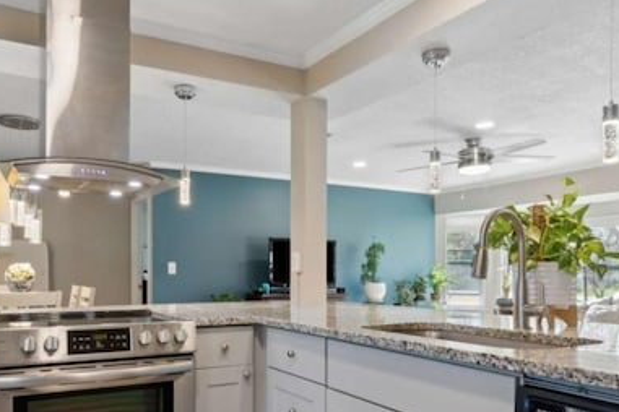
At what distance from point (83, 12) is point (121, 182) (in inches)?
27.5

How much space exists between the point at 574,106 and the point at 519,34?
7.01ft

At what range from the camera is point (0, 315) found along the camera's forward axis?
204 cm

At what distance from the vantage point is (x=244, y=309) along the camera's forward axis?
2.68m

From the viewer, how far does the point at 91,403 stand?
1.80m

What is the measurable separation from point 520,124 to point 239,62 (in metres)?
2.80

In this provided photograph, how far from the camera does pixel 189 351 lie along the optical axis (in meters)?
2.01

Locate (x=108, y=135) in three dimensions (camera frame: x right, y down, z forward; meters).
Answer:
(-0.86, -0.30, 2.17)

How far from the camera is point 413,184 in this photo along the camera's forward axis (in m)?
7.69

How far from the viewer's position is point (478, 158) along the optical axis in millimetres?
5006

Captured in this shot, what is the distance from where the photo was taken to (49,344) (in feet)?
5.62

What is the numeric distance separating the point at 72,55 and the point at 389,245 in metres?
6.23

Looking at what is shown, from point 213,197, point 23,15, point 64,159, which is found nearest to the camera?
point 64,159

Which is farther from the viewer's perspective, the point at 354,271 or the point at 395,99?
the point at 354,271

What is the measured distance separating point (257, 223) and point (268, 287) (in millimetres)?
852

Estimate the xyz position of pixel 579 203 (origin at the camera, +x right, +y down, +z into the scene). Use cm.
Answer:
(320, 0, 655)

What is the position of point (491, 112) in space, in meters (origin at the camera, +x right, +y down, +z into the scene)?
(1.41, -0.72, 4.32)

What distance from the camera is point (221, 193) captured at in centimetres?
635

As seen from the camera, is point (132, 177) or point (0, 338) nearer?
point (0, 338)

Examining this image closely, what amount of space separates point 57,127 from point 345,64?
1483mm

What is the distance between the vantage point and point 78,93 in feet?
7.04

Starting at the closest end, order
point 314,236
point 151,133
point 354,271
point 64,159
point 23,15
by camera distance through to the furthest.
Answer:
point 64,159
point 23,15
point 314,236
point 151,133
point 354,271

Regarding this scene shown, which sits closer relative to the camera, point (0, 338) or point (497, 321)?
point (0, 338)
